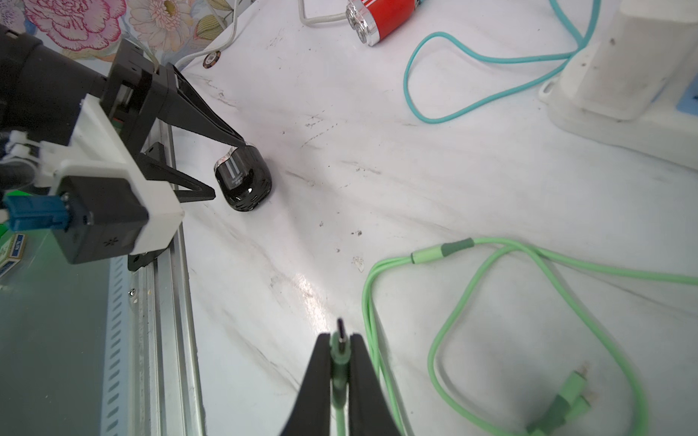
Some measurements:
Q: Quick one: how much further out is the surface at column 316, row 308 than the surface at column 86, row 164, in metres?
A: ~0.098m
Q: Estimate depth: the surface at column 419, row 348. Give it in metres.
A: ~0.174m
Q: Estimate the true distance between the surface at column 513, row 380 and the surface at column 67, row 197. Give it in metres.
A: ~0.243m
